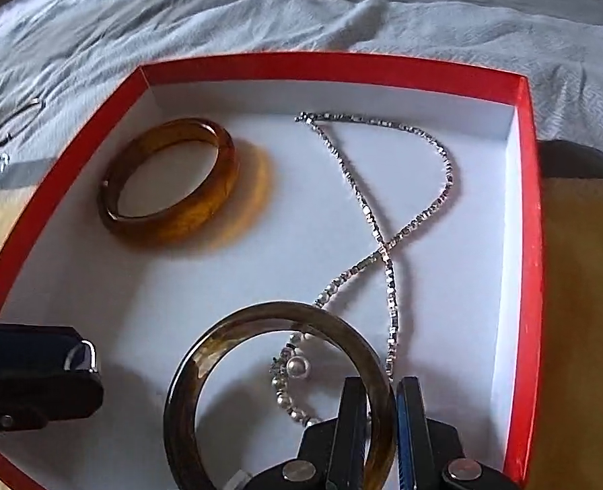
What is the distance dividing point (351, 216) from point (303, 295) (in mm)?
40

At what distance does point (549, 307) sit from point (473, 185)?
0.065 metres

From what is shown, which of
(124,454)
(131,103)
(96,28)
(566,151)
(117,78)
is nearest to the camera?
(124,454)

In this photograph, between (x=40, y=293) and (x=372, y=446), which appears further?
(x=40, y=293)

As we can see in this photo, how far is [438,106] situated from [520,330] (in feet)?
0.389

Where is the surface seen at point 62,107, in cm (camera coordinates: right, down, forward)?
(-20.2, -11.5, 28.9)

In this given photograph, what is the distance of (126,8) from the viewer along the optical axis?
16.70 inches

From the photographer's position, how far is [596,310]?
11.7 centimetres

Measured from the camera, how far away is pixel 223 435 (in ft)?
0.419

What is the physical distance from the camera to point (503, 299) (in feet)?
0.436

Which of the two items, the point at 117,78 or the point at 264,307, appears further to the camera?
the point at 117,78

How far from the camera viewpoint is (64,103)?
0.293 m

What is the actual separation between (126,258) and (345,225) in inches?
3.98

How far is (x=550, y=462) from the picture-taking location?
0.094m

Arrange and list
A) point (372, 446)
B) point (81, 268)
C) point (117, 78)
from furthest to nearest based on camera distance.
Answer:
point (117, 78) → point (81, 268) → point (372, 446)

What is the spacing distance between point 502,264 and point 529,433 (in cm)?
7.9

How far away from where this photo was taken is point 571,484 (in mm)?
88

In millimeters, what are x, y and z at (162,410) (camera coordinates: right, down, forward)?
(-53, 58, 137)

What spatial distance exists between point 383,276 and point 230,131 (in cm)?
11.9

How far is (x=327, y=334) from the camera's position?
0.127 m

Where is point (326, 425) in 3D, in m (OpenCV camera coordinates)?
(0.005, 0.044, 0.095)

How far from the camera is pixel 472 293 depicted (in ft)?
0.454

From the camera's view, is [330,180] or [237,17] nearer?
[330,180]
